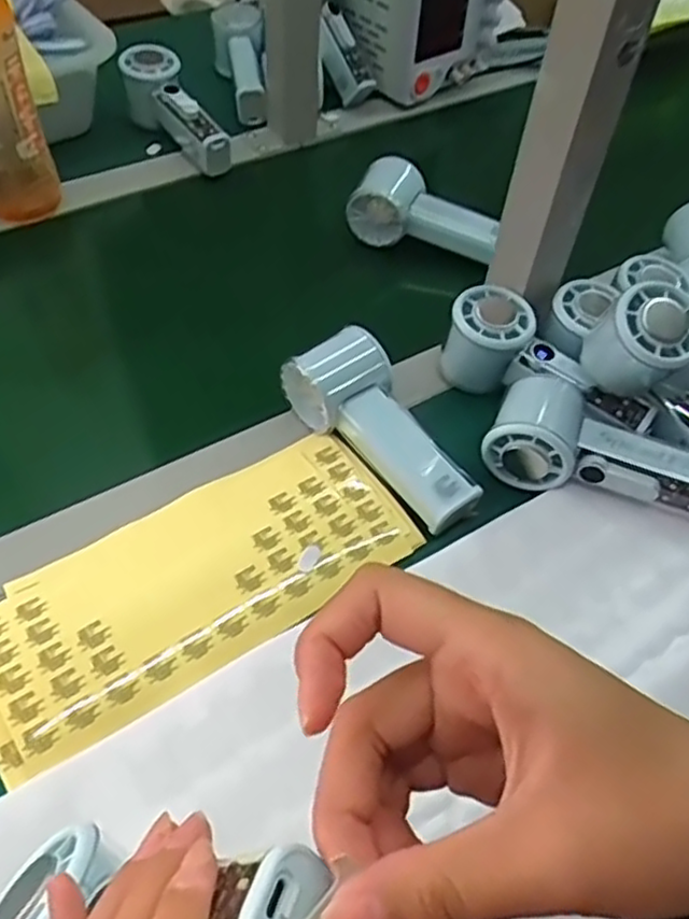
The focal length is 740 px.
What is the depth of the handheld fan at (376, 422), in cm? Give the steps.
Endpoints: (316, 346), (445, 530)
Real size: about 14.9 cm
Size in pixels = sqrt((445 - 316)^2 + (530 - 346)^2) = 225 px
Depth = focal length * real size / size in pixels = 740 * 14.9 / 225 = 49.0 cm
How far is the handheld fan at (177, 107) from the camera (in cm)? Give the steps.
Endpoints: (129, 46), (212, 177)
Real size: about 15.1 cm
Size in pixels = sqrt((212 - 129)^2 + (177 - 46)^2) = 155 px
Depth = focal length * real size / size in pixels = 740 * 15.1 / 155 = 72.1 cm
